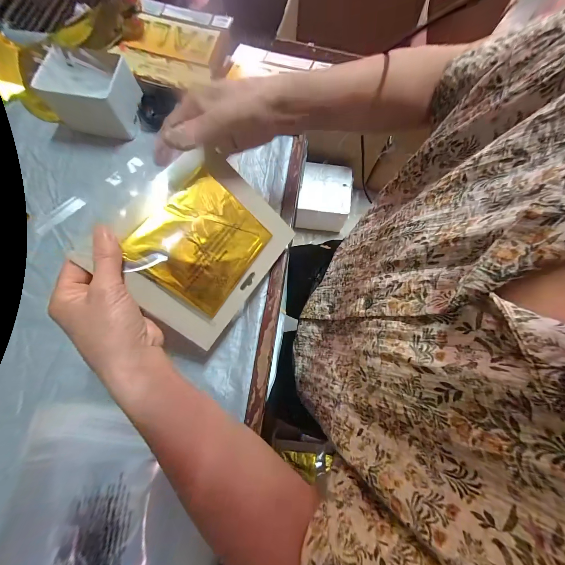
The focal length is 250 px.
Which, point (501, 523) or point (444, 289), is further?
point (444, 289)

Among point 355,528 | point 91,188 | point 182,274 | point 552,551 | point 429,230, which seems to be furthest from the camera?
point 91,188

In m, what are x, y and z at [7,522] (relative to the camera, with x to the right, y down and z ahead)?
(-0.329, 0.287, 0.300)

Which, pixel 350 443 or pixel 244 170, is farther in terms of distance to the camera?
pixel 244 170

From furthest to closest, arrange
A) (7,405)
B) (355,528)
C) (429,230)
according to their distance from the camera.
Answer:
(7,405) → (429,230) → (355,528)

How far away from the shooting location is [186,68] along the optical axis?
1.446 feet

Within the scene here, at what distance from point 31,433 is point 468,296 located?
1.648 ft

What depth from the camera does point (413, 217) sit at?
0.826 feet

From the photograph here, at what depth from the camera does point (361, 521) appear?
0.187 metres

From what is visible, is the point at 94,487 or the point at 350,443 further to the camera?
the point at 94,487

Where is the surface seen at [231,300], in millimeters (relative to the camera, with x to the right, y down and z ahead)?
(-65, 23, 316)

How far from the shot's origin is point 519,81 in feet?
0.689

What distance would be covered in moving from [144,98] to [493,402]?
62.8cm

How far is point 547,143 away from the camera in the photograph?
0.576ft

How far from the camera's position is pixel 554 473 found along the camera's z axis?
0.390ft

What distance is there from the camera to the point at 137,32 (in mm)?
436

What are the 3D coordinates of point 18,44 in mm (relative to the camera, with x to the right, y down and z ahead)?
(-518, -468, 492)

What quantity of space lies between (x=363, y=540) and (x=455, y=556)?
6.3 centimetres

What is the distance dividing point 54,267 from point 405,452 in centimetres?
52.8

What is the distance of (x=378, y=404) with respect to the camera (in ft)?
0.707

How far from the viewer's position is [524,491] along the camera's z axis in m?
0.129

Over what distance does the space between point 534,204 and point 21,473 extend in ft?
1.853

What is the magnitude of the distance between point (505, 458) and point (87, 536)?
1.392ft
